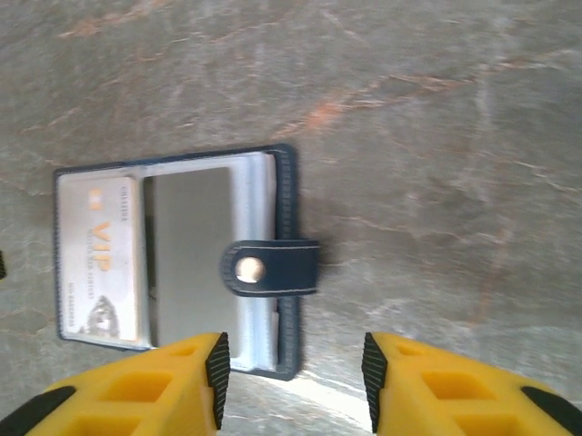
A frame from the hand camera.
Locate the tab clasp with one point. Answer 'None' if you can't see it.

x=273, y=268

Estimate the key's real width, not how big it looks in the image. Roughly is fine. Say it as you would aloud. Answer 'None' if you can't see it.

None

